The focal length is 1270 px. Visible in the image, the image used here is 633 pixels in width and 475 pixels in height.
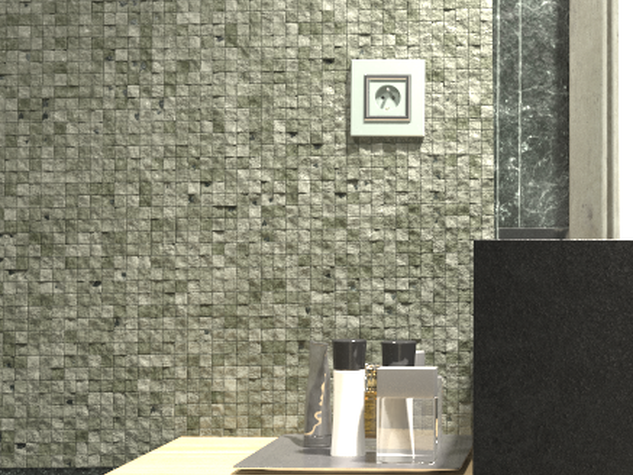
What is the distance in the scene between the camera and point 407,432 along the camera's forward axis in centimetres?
1369

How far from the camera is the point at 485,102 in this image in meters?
2.09

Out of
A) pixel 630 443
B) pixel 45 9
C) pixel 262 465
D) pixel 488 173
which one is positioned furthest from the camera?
pixel 45 9

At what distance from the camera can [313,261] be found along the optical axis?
84.5 inches

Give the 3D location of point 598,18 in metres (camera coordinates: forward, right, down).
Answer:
(2.02, 0.46, -0.36)

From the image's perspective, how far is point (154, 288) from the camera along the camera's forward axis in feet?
7.21

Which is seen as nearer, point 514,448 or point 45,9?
point 514,448

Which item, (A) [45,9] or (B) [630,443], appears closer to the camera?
(B) [630,443]

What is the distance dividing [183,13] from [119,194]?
322 millimetres

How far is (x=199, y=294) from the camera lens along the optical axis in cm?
218

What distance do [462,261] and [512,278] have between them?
0.63 m

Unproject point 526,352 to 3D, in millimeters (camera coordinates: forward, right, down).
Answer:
(1471, 244, 135)

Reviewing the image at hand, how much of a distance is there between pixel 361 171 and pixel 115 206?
414mm

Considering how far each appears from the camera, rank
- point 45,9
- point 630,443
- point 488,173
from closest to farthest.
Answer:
point 630,443, point 488,173, point 45,9

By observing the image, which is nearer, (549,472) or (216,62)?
(549,472)

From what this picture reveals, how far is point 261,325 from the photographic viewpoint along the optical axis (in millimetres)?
2161

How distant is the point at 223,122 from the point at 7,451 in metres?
0.65

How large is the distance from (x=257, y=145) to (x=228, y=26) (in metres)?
0.21

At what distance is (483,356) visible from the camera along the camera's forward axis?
148cm

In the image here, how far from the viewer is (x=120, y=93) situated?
87.2 inches

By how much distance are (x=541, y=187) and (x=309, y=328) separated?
45 centimetres

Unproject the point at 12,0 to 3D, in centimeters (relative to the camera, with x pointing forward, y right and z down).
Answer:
(225, -50, -40)

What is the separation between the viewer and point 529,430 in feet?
4.82
